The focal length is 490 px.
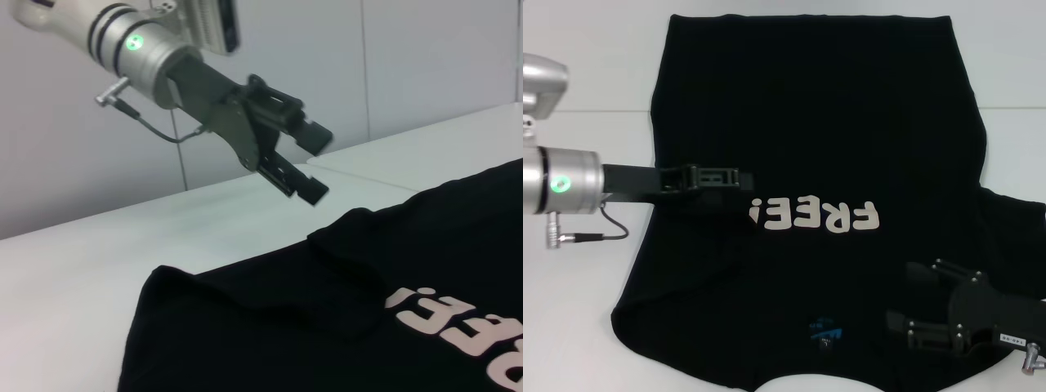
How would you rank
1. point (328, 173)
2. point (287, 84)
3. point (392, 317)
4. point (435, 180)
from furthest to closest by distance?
point (287, 84) > point (328, 173) > point (435, 180) > point (392, 317)

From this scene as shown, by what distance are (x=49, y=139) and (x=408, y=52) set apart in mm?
686

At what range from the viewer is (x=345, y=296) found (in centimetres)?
41.2

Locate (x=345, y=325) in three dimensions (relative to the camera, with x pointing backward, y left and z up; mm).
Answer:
(-371, -59, -96)

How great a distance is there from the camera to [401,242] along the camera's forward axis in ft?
1.639

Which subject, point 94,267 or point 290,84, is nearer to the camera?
point 94,267

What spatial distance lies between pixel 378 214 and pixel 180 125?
41.4cm

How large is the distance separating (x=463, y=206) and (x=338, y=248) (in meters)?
0.175

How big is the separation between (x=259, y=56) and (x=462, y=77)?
464 mm

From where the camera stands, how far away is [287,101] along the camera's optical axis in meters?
0.423

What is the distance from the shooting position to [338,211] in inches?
24.50

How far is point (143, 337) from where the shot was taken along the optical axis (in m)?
0.391

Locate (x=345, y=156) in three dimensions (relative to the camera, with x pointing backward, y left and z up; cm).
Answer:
(-88.3, -14.1, 7.2)

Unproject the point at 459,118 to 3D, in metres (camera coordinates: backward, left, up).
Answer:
(-1.063, -0.412, 0.168)

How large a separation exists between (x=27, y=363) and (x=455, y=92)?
0.957 meters

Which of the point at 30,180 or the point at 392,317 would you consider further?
the point at 30,180

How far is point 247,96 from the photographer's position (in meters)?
0.435

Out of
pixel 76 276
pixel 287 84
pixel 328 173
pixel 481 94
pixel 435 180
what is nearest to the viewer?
pixel 76 276

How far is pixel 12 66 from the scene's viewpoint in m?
0.720

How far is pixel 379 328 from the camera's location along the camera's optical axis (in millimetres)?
362

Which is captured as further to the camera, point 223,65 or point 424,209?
point 223,65

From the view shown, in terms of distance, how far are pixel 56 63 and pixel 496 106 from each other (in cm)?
90.3

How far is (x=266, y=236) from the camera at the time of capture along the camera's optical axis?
575mm
